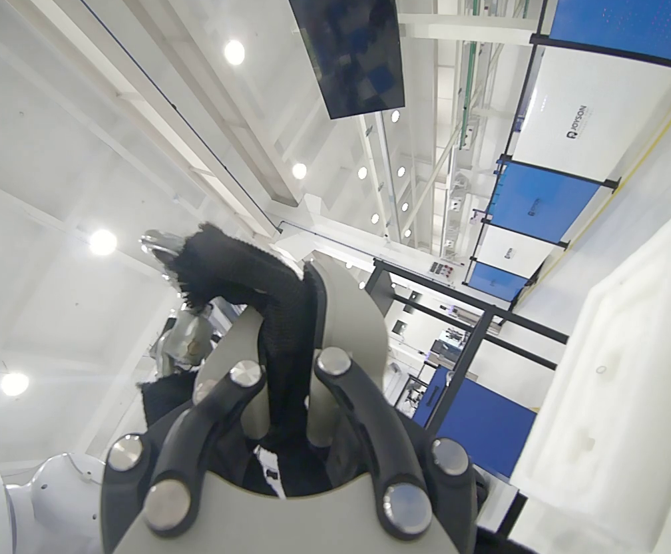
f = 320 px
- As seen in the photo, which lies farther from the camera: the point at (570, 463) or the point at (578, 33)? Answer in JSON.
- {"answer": "point at (578, 33)"}
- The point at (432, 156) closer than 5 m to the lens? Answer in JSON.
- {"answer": false}
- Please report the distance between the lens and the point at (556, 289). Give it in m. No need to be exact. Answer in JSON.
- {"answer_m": 3.8}
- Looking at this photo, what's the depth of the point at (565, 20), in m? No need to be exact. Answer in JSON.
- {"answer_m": 2.4}
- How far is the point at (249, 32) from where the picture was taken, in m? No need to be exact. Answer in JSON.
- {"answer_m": 3.3}
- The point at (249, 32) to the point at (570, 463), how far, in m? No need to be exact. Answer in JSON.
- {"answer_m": 4.3}
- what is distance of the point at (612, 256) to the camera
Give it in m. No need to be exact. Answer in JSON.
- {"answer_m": 2.6}
